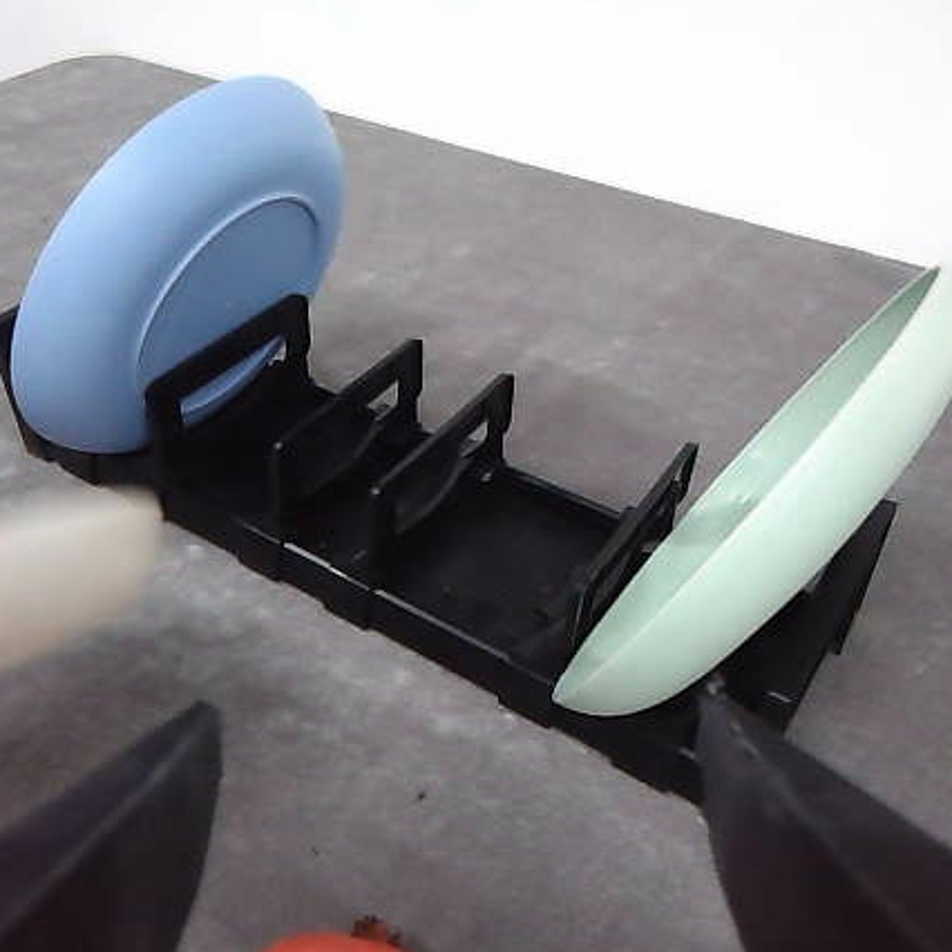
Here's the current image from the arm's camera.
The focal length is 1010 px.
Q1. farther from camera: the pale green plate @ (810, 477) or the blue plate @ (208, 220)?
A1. The blue plate.

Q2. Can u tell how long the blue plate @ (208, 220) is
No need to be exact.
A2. About 18 cm.

